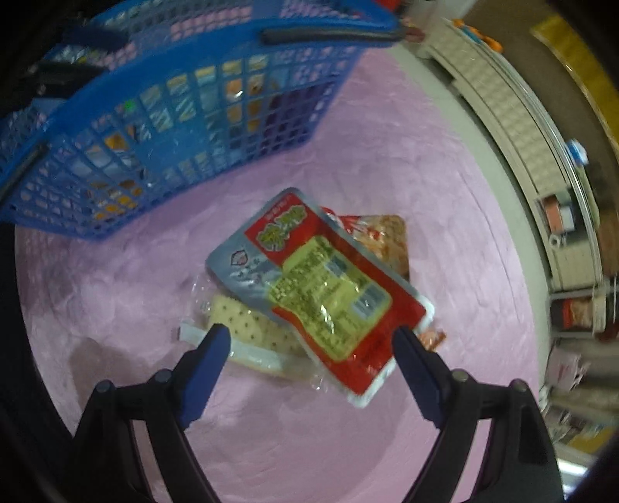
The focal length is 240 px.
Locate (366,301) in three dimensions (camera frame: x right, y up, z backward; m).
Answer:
(0.035, -0.024, -0.148)

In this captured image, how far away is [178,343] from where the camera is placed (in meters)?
0.143

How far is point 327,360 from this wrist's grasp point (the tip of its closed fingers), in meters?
0.025

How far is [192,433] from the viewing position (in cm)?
13.2

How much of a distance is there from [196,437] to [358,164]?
26.6cm

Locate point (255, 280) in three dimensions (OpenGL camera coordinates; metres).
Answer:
(-0.036, -0.011, -0.149)

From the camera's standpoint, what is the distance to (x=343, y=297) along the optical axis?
0.148 metres

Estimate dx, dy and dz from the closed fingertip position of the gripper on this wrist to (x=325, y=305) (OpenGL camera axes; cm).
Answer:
(0.8, 1.0, -1.7)

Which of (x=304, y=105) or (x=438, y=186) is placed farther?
(x=438, y=186)

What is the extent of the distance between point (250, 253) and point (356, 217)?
0.087 metres

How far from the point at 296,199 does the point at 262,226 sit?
0.033 m

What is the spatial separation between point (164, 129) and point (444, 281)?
235mm

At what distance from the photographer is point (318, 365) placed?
0.446ft

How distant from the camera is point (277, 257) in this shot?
155 millimetres

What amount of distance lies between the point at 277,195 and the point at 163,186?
3.35 inches

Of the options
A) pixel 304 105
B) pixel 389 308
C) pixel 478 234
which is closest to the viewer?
pixel 304 105

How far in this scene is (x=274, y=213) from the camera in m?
0.167

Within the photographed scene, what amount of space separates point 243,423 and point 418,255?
197 mm

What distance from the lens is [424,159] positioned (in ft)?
0.696

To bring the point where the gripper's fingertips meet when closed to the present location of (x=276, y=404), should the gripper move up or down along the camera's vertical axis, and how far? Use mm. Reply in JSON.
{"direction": "down", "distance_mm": 67}

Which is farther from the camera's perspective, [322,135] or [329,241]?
[322,135]

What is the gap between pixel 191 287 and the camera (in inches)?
5.94

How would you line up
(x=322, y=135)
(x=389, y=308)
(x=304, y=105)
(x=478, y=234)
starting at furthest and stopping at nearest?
1. (x=478, y=234)
2. (x=322, y=135)
3. (x=389, y=308)
4. (x=304, y=105)

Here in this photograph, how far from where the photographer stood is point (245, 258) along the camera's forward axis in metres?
0.155

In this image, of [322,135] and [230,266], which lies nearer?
[230,266]

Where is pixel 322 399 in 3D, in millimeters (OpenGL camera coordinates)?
(9, -102, -158)

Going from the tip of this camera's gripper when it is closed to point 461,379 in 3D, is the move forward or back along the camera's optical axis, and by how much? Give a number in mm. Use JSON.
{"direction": "back", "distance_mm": 64}
